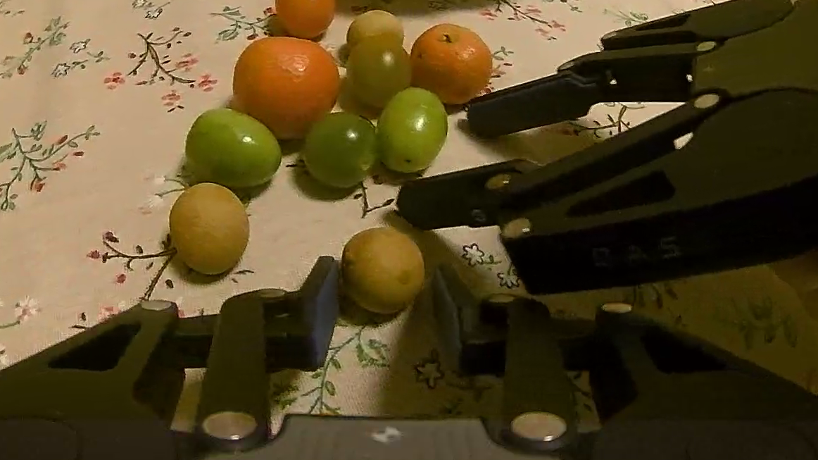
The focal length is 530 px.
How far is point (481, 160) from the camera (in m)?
0.21
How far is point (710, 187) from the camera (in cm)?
9.2
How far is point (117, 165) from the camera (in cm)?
18.2
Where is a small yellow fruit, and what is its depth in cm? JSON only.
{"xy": [381, 270], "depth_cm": 14.9}
